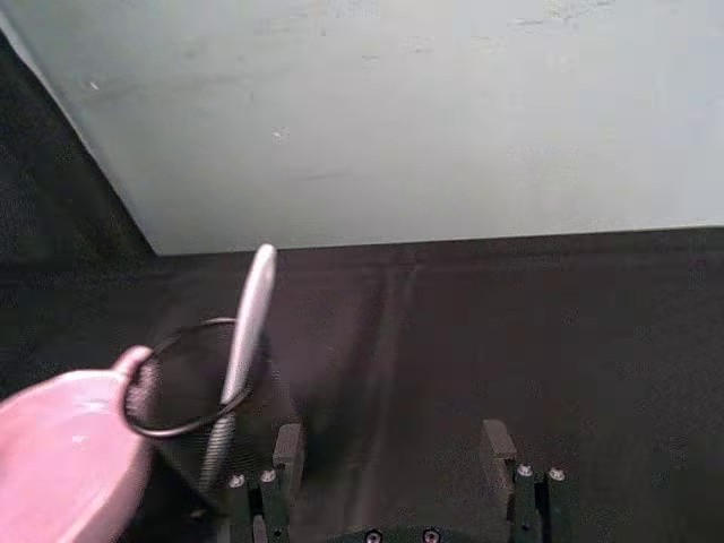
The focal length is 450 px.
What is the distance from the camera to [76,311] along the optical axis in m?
0.540

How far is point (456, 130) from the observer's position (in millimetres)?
696

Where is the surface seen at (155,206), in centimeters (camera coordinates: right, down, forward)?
(-44.0, -14.0, 94.8)

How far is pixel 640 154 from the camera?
652 millimetres

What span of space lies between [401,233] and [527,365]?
54.0cm

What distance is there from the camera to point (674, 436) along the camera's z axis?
0.887 ft

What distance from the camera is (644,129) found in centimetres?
63.0

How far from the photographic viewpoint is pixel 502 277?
1.322ft

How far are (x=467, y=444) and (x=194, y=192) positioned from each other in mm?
780

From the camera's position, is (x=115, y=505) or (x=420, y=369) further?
(x=420, y=369)

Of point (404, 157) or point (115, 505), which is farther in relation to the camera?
point (404, 157)

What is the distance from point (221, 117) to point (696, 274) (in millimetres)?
722

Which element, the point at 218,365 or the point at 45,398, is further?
the point at 45,398

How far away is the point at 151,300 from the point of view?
51.9cm

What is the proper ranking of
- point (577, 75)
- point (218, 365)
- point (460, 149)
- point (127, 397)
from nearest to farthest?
1. point (127, 397)
2. point (218, 365)
3. point (577, 75)
4. point (460, 149)

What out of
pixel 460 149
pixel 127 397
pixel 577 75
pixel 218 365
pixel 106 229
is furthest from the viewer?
pixel 106 229

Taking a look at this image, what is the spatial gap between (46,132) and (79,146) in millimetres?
55

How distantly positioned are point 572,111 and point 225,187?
623mm

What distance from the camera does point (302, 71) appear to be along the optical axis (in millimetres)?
695

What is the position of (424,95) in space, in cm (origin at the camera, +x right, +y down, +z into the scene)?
(9.6, -26.8, 67.3)

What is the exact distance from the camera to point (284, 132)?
769 mm

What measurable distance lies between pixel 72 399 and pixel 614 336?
41.8cm

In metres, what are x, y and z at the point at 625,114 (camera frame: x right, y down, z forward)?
(0.372, -0.222, 0.623)
